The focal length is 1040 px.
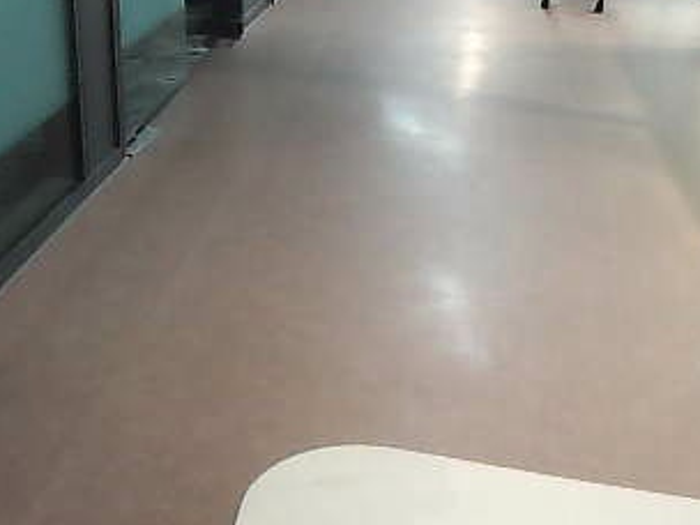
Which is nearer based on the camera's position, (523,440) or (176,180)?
(523,440)

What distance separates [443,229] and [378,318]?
0.520m

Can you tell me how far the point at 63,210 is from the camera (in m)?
2.497

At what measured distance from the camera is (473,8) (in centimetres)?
495.8

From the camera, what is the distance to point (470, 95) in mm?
3639

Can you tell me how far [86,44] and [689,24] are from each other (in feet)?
11.219

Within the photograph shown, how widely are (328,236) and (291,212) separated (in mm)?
165

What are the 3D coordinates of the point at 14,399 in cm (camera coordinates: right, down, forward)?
(-56.7, 23.3, 181.8)

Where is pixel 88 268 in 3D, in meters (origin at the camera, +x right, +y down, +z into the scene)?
(-0.559, 0.013, 2.286)

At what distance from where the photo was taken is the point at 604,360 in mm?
2045

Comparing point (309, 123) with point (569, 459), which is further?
point (309, 123)

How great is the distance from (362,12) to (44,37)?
2.598 m

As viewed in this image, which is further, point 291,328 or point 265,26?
point 265,26

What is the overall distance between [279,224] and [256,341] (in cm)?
56.8

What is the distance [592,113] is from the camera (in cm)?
355.7

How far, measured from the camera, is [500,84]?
381.6cm

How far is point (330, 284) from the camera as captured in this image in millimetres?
2278

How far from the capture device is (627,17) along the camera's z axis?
4.995 metres

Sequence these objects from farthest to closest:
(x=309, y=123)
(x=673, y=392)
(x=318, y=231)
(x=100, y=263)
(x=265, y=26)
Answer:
(x=265, y=26) > (x=309, y=123) > (x=318, y=231) > (x=100, y=263) > (x=673, y=392)

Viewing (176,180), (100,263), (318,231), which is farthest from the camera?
(176,180)

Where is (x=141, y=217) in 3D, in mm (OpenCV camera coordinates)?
(-499, -108, 2550)

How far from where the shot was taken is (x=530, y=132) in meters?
3.331

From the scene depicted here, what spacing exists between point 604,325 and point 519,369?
0.293m
